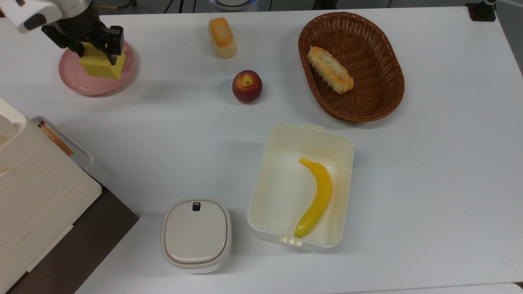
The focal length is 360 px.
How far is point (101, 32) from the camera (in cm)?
64.4
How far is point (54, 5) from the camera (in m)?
0.532
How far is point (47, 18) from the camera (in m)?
0.547
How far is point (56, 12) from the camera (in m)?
0.543
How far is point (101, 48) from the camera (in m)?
0.678
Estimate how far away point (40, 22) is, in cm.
54.7
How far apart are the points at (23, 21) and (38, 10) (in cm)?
2.6
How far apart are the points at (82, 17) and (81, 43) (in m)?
0.144
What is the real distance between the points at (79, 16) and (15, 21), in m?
0.089
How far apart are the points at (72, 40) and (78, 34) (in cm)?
6.2
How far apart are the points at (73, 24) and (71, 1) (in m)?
0.054
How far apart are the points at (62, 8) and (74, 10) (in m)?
0.019
